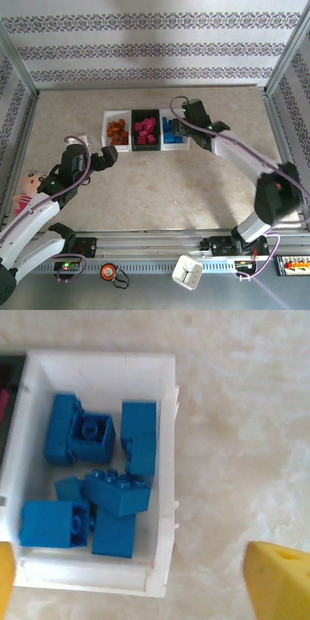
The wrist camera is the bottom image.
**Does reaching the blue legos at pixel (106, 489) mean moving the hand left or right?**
left

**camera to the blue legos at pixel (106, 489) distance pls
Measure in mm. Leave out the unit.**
222

